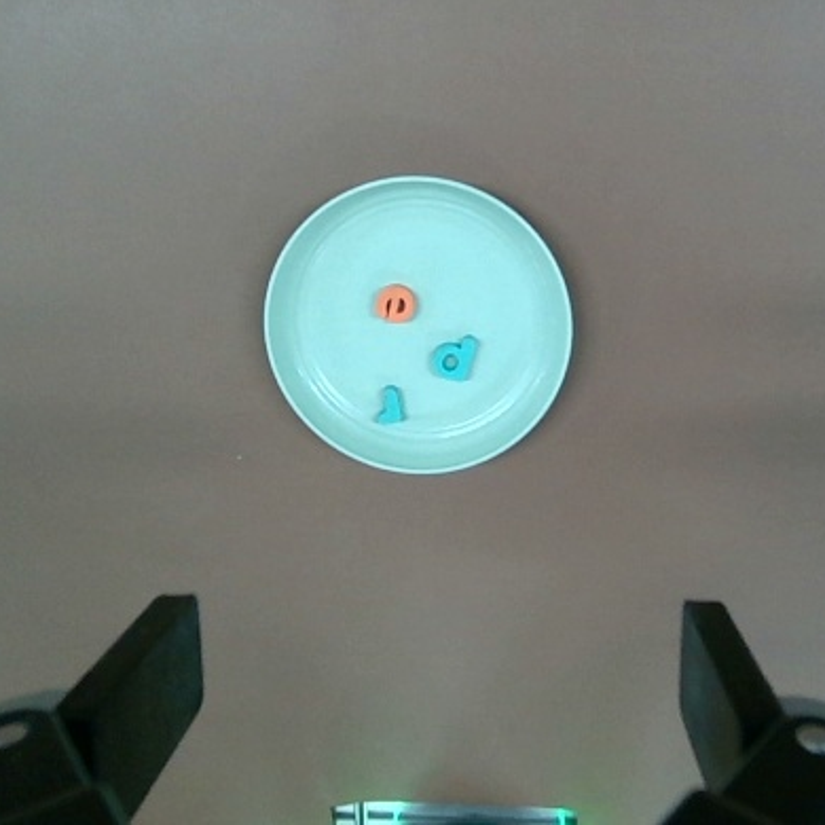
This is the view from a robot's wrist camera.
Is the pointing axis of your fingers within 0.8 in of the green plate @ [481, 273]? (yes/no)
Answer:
No
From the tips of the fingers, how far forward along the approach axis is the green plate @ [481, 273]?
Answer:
15.1 in ahead.
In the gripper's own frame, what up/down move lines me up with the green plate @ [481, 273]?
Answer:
Go 1.8 in up.
